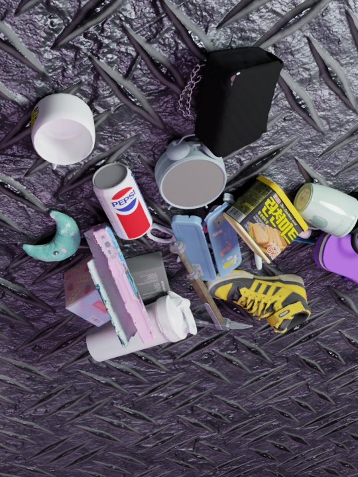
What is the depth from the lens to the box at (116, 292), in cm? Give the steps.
Edge pixels: (94, 225), (143, 342)
True size across the line of sight ≈ 23.1 cm
Size in pixels = √((143 − 94)² + (342 − 225)²) = 127 px
Focal length ≈ 610 px
Depth = focal length × true size ÷ size in pixels = 610 × 23.1 ÷ 127 = 111.0 cm
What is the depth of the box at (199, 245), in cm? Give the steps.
Edge pixels: (194, 215), (212, 280)
True size across the line of sight ≈ 13.1 cm
Size in pixels = √((212 − 194)² + (280 − 215)²) = 67 px
Depth = focal length × true size ÷ size in pixels = 610 × 13.1 ÷ 67 = 119.3 cm
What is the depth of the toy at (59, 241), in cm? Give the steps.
Edge pixels: (72, 218), (39, 260)
True size across the line of sight ≈ 9.7 cm
Size in pixels = √((72 − 39)² + (260 − 218)²) = 53 px
Depth = focal length × true size ÷ size in pixels = 610 × 9.7 ÷ 53 = 111.6 cm
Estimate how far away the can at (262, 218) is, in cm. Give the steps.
Edge pixels: (242, 193), (287, 246)
True size across the line of sight ≈ 12.8 cm
Size in pixels = √((287 − 242)² + (246 − 193)²) = 70 px
Depth = focal length × true size ÷ size in pixels = 610 × 12.8 ÷ 70 = 111.5 cm
